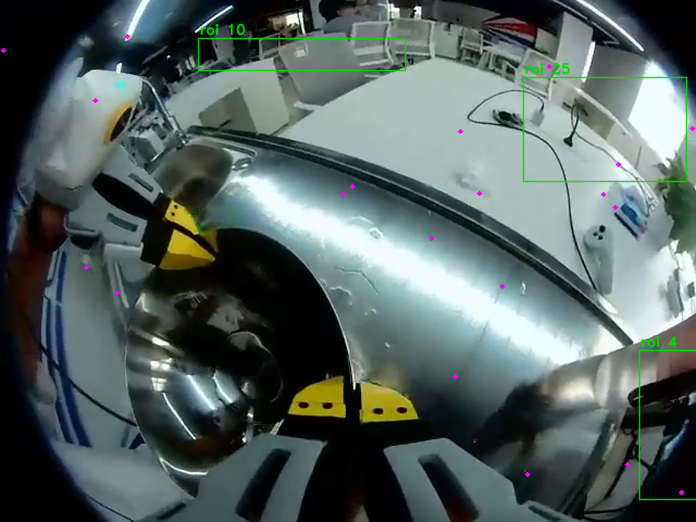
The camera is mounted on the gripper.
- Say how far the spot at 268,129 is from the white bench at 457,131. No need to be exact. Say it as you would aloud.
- One hundred ninety centimetres.
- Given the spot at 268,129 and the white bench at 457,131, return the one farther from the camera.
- The spot at 268,129.
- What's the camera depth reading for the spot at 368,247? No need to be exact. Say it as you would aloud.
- Twenty-three centimetres.
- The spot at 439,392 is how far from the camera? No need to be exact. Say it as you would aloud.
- Sixteen centimetres.
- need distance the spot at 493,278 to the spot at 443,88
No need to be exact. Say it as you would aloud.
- Sixty-eight centimetres.
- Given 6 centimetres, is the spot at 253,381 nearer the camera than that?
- No.
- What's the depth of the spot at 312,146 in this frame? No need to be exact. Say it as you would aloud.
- Thirty-one centimetres.
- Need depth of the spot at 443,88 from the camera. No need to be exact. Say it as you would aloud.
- Fifty-three centimetres.
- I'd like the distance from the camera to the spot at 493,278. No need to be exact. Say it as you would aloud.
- Twenty centimetres.
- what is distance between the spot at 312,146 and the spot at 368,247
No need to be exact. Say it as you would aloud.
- Twenty centimetres.
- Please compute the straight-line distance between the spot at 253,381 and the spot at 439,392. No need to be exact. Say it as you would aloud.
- Fifteen centimetres.
